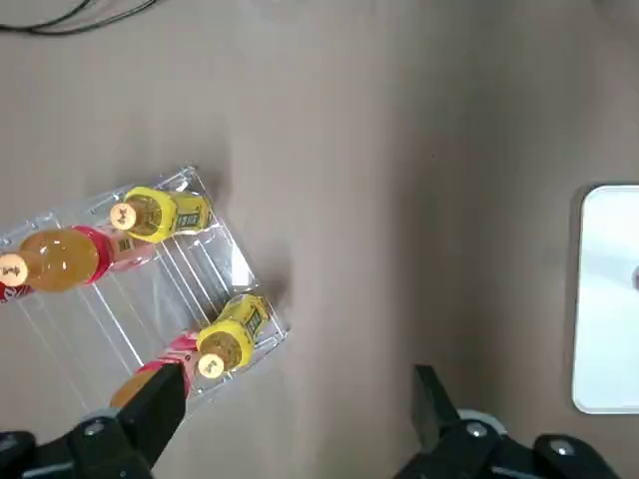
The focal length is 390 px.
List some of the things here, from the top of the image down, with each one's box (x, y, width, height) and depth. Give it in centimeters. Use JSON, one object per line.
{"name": "clear plastic tray", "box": [0, 167, 288, 247], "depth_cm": 64.3}
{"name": "white tray", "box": [572, 186, 67, 228], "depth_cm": 62.9}
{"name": "yellow label bottle", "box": [110, 187, 102, 56], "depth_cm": 42.7}
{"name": "pink label bottle", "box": [76, 225, 79, 46], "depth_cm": 46.2}
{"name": "yellow label bottle", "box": [197, 294, 72, 84], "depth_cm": 45.0}

